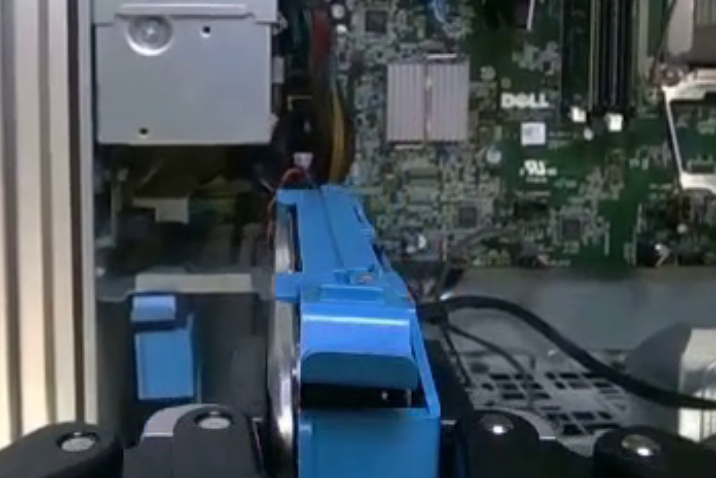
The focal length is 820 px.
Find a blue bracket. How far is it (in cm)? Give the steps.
Position in the image: (369, 458)
Endpoints: (299, 389), (430, 378)
Size in pixels = √((430 - 299)² + (389 - 378)²) = 131 px
Real size ≈ 2.0 cm
Distance = focal length · real size / size in pixels = 820 · 2.0 / 131 = 12.5 cm
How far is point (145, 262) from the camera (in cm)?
32.5
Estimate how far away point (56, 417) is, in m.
0.467
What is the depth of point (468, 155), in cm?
44.1
